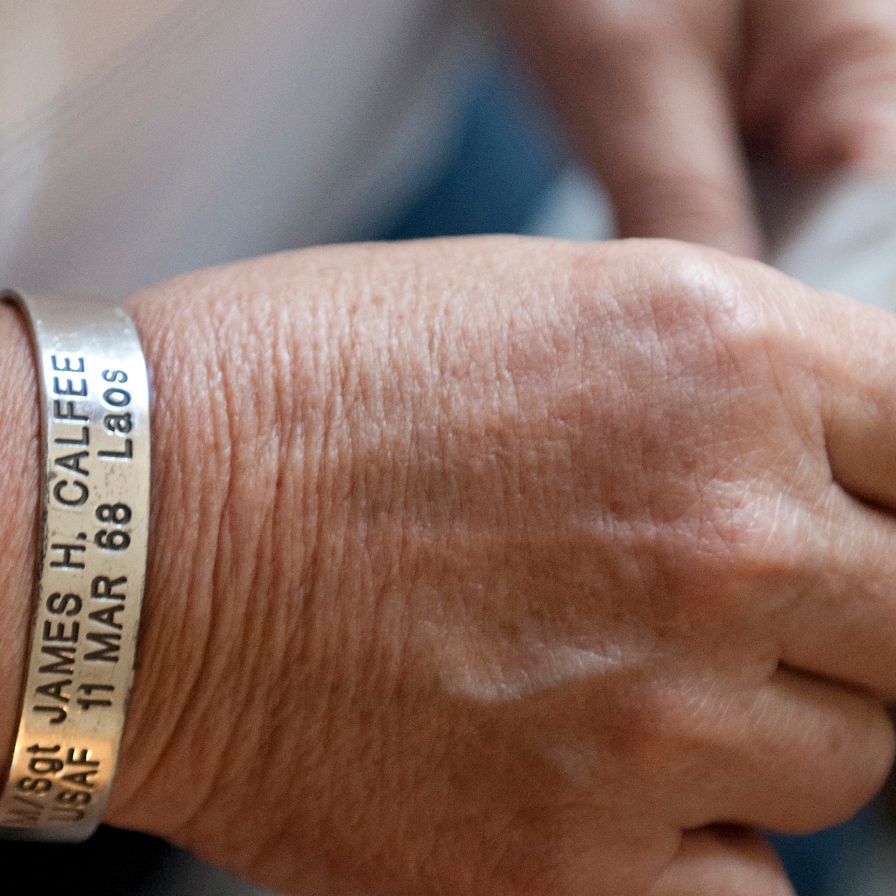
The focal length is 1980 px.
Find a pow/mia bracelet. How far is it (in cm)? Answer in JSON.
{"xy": [80, 572], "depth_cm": 22.9}
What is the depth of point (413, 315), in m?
0.25
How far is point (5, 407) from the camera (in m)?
0.23
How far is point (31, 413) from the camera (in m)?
0.23
